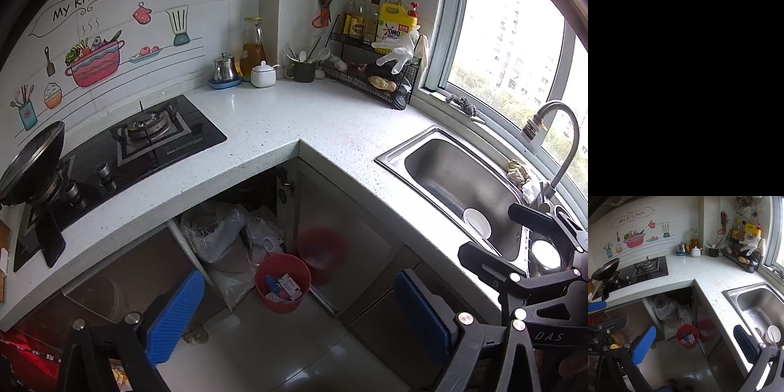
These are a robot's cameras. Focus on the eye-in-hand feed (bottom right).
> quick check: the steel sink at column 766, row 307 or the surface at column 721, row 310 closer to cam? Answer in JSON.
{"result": "surface at column 721, row 310"}
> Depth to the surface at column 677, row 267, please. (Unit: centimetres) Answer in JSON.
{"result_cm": 63.0}
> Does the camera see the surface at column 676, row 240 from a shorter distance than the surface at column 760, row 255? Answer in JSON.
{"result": false}
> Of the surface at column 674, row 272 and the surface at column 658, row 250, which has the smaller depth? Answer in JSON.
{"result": "surface at column 674, row 272"}
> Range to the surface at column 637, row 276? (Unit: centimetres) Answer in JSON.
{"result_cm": 57.5}
